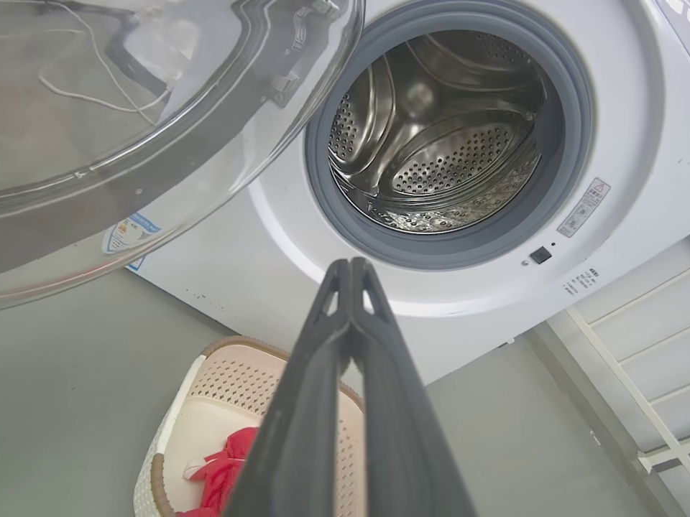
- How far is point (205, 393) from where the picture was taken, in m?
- Roughly 0.552 metres from the viewpoint.
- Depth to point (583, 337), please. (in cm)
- It's 182.8 centimetres away.
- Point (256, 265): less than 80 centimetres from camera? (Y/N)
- Y.
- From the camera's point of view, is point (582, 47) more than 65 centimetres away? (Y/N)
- N.
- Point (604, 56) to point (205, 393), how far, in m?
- Estimated: 0.669 metres.
